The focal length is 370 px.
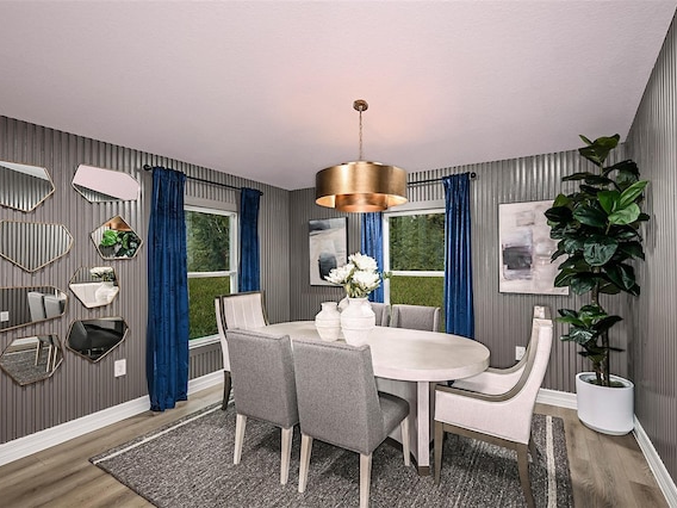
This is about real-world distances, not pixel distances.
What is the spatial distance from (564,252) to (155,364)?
3.71m

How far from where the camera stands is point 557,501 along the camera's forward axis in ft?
6.75

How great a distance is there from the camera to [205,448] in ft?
9.03

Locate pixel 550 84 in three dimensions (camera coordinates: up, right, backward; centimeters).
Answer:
(104, 129, -221)

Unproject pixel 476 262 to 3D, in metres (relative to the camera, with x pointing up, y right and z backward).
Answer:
(-0.10, 1.51, -3.99)

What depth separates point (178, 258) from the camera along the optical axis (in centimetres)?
378

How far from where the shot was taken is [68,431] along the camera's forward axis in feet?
9.95

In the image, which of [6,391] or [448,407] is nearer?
[448,407]

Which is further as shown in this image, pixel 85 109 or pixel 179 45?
pixel 85 109

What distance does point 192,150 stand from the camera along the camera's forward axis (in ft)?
11.8

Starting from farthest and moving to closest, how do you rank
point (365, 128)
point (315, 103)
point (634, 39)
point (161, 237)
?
point (161, 237) > point (365, 128) > point (315, 103) > point (634, 39)

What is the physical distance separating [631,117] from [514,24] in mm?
1752

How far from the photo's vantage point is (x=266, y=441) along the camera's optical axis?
2834mm

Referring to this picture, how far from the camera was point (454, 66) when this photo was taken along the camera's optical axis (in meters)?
2.01

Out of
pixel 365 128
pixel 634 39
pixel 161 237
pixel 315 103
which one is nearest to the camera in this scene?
pixel 634 39

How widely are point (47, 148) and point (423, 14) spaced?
3005 mm

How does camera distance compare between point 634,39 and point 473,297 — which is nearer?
point 634,39

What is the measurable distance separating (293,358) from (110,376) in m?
2.21

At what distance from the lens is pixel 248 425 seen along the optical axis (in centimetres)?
314

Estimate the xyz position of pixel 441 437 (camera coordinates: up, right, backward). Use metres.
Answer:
(-1.11, 0.63, -2.22)

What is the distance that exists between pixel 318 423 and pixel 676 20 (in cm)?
264

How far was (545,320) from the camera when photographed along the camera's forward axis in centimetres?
211

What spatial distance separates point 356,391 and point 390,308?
1787 mm
